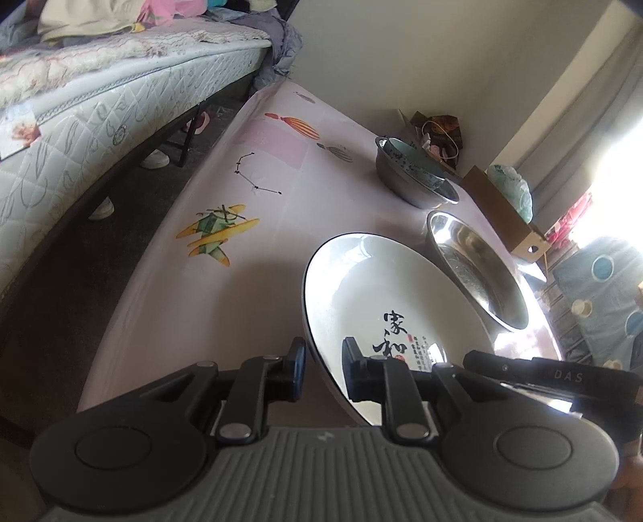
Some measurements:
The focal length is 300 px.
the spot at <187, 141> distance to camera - 95.8cm.
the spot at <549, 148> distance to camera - 121.2cm.
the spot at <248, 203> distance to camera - 24.9cm.
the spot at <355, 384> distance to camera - 10.2cm.
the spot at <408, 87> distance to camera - 164.6cm.
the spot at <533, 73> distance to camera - 113.7cm.
